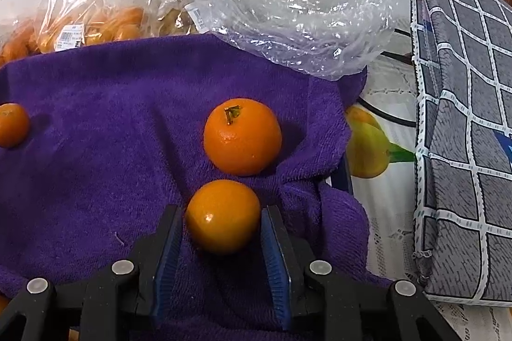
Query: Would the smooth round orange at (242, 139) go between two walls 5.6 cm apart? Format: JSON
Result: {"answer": true}
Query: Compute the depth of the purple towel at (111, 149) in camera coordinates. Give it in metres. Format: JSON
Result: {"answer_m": 0.187}
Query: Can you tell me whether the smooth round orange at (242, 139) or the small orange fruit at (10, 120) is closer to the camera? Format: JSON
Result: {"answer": "smooth round orange"}
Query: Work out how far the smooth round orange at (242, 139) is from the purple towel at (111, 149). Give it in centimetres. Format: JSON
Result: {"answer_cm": 9.8}
